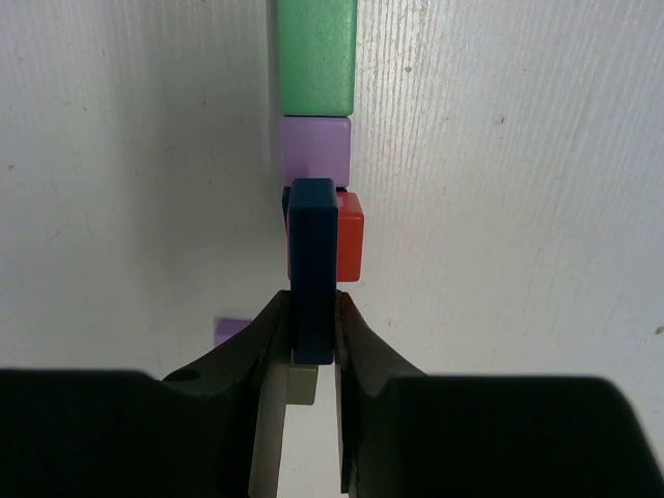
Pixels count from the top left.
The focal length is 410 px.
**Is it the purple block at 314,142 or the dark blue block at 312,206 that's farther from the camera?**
It would be the purple block.

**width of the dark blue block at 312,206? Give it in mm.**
Around 14 millimeters, I'd say.

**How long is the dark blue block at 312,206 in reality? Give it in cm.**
Best guess, 6.5 centimeters.

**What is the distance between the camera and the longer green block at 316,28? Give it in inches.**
Roughly 6.0 inches from the viewpoint.

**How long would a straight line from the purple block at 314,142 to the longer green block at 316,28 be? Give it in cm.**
Around 4.3 centimeters.

